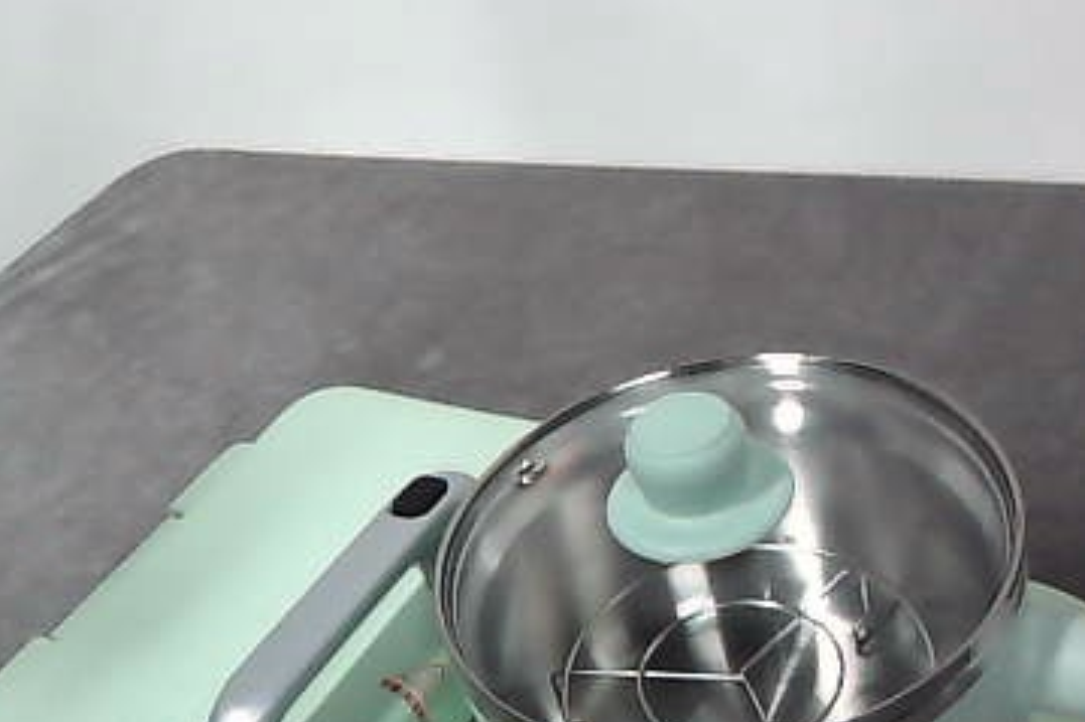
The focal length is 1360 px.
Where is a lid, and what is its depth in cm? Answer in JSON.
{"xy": [841, 566], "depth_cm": 41.2}
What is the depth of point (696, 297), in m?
0.721
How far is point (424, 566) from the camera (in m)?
0.456
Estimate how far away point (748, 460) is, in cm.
35.3
